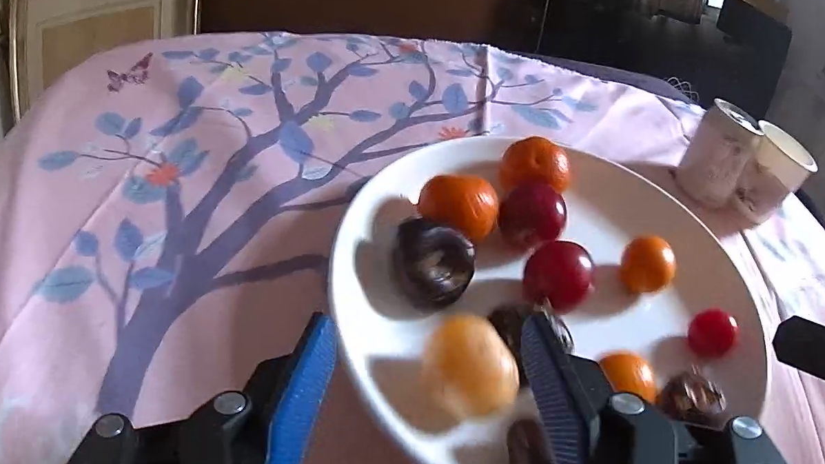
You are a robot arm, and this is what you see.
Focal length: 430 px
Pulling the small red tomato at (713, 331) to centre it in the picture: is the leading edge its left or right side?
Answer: left
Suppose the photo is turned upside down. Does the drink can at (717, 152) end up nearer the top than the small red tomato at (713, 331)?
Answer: no
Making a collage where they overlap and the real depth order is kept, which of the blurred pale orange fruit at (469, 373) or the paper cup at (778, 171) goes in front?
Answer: the blurred pale orange fruit
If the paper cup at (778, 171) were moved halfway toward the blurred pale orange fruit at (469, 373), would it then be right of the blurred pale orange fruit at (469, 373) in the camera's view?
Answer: yes
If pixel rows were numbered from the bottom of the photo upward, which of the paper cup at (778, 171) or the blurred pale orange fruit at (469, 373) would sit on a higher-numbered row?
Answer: the paper cup
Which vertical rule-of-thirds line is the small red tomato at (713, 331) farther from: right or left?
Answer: left
